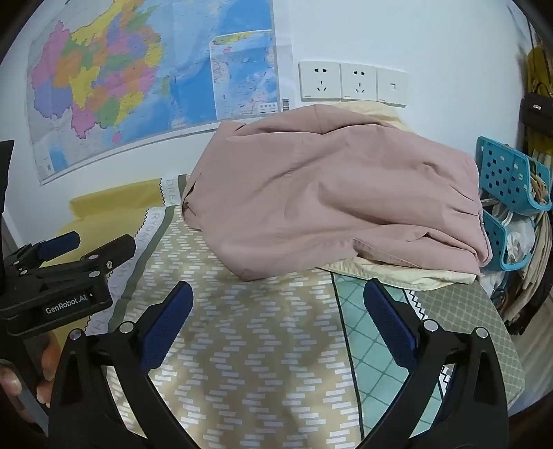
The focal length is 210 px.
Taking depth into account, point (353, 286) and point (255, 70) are 407 millimeters apart.
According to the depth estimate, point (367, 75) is 333 millimeters from the camera.
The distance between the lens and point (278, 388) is 138 millimeters.
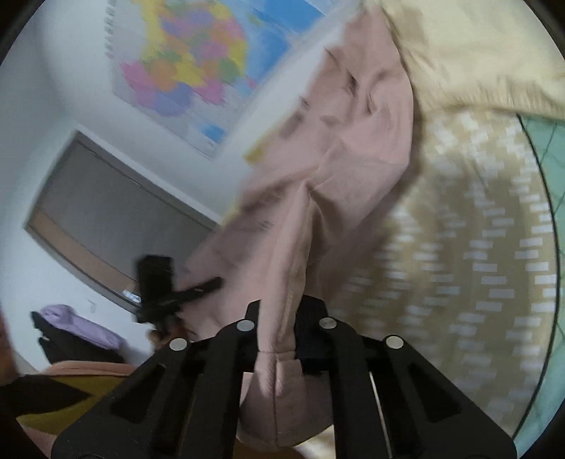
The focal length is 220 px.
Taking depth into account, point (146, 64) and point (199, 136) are 374 millimeters apart.
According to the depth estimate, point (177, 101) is 595 millimeters from the camera.
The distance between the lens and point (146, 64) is 443 millimeters.
